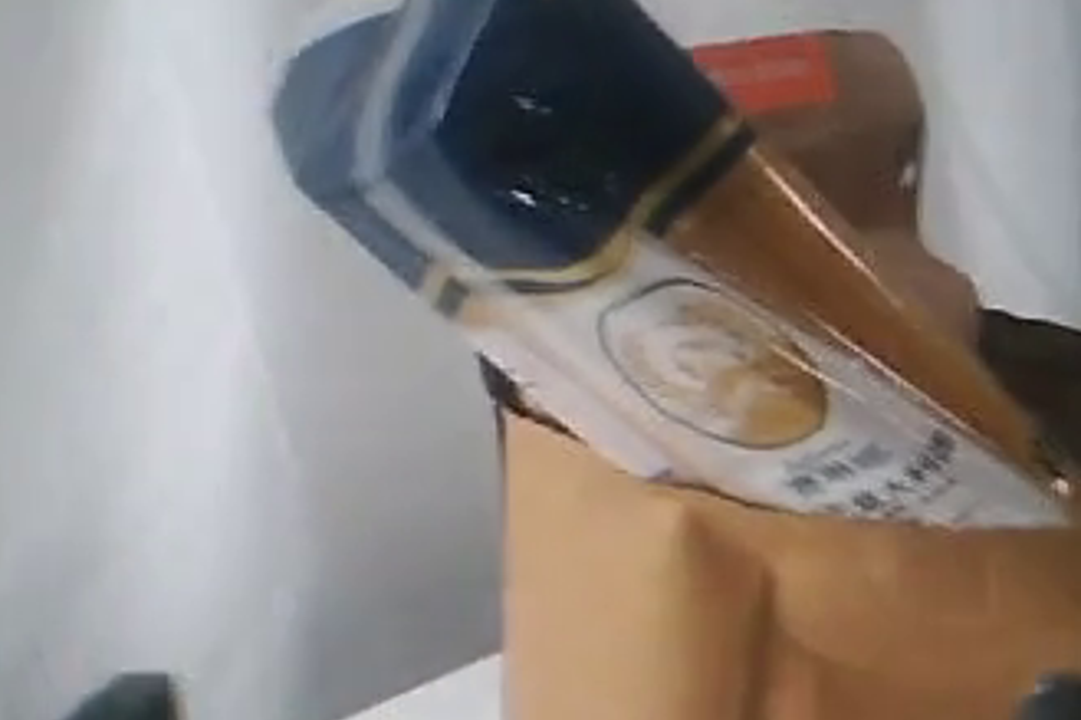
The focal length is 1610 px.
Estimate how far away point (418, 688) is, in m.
0.885
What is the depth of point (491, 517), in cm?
90.6
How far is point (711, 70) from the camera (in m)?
0.348
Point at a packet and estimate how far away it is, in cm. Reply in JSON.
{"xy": [510, 136], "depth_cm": 24.3}
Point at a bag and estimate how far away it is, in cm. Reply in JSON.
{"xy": [760, 701], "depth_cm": 30.4}
